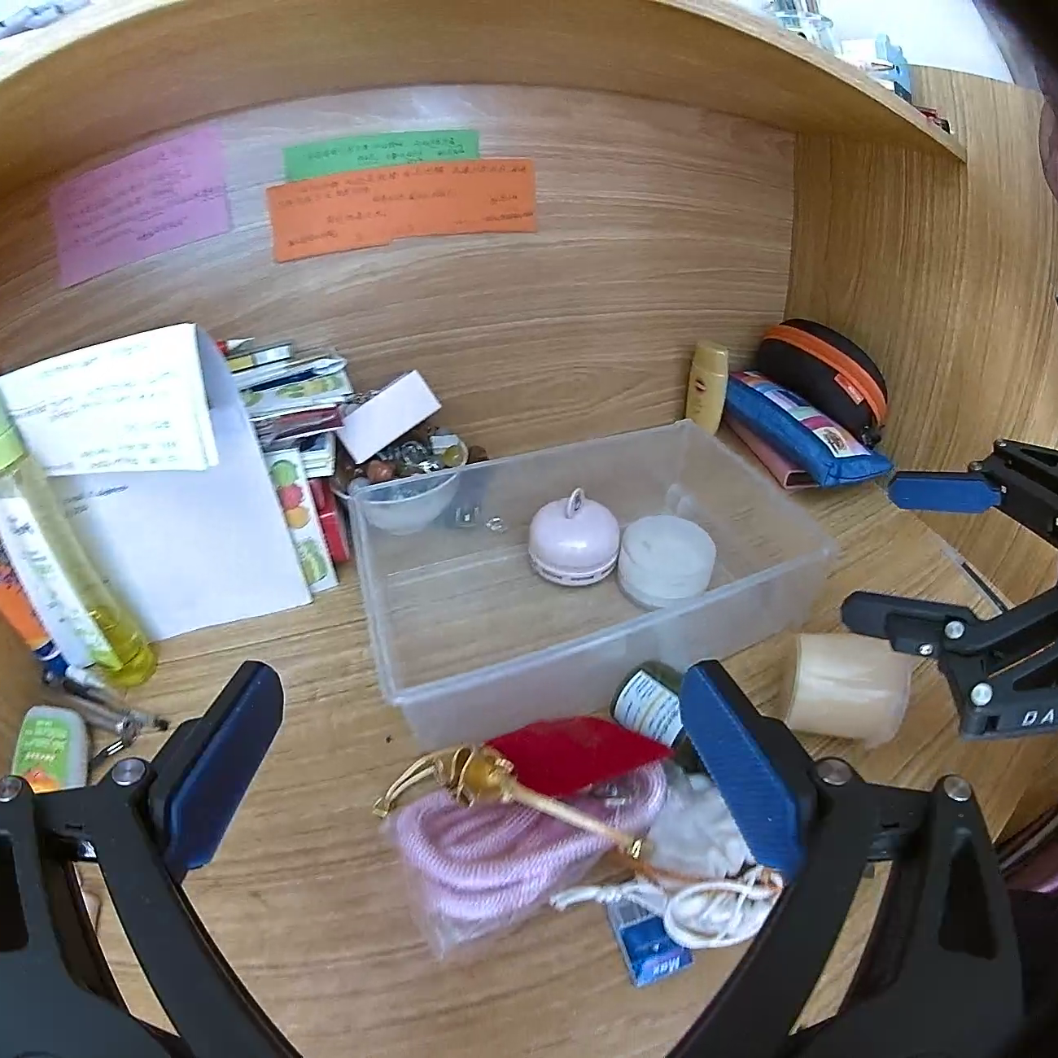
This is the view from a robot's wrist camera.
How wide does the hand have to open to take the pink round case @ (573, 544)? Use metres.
Probably around 0.060 m.

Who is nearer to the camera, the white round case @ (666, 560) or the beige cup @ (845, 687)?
The beige cup is in front.

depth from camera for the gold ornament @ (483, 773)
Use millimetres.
I'd estimate 173 mm.

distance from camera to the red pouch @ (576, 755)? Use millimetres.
The depth is 183 mm.

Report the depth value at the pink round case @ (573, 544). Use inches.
The pink round case @ (573, 544) sits about 12.5 in away.

